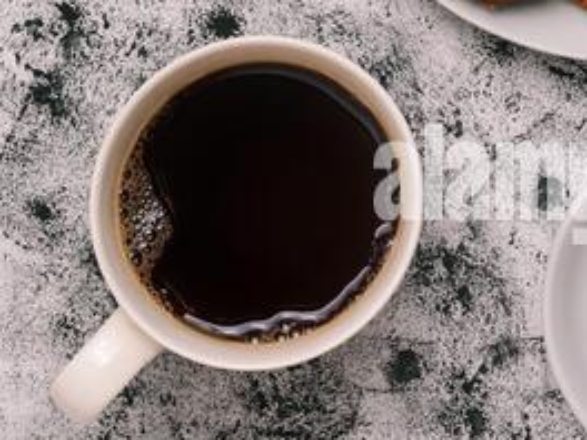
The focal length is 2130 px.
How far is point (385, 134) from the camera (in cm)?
61.7
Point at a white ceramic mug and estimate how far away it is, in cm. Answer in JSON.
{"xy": [145, 310], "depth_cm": 59.9}
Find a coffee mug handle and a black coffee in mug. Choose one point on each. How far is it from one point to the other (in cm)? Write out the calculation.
Coffee mug handle: pixel (103, 367), depth ≈ 58.4 cm
Black coffee in mug: pixel (256, 203), depth ≈ 63.3 cm
Difference across the image ≈ 5.8 cm
Depth difference = 63.3 - 58.4 = 4.9 cm
Straight-line distance = √(difference across the image² + depth difference²) = √(5.8² + 4.9²) = 7.6 cm
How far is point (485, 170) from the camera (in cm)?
67.5
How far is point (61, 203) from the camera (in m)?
0.68
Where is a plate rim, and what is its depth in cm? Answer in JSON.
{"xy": [554, 334], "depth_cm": 66.0}
